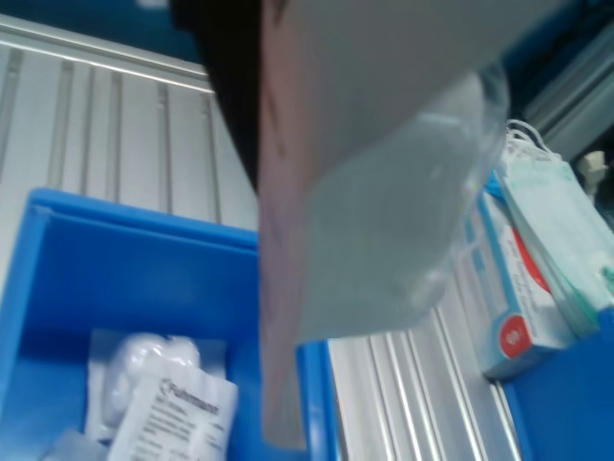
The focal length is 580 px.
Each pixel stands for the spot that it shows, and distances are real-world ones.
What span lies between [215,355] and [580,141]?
482 mm

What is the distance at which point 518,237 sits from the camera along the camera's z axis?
526 mm

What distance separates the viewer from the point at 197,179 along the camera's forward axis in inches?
19.21

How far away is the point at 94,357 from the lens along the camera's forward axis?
0.36 meters

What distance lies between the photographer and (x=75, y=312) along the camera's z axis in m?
0.34

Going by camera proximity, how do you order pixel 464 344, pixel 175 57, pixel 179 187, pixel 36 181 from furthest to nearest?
pixel 175 57, pixel 464 344, pixel 179 187, pixel 36 181

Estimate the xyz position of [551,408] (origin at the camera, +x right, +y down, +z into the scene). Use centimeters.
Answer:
(19.2, 14.5, 46.4)

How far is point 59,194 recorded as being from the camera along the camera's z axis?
10.84 inches

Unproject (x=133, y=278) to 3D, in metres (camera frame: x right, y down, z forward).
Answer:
(-0.095, 0.029, 0.322)

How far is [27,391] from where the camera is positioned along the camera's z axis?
1.103ft

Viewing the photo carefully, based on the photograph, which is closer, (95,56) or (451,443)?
(451,443)

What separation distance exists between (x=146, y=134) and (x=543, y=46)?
1.551ft

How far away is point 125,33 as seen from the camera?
1.789ft

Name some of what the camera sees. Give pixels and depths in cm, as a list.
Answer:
- blue box (58,289): 32.2 cm

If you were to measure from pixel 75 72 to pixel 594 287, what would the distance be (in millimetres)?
469

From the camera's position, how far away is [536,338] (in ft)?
1.53

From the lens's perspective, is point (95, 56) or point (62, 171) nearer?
point (62, 171)

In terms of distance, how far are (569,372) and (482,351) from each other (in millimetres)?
73
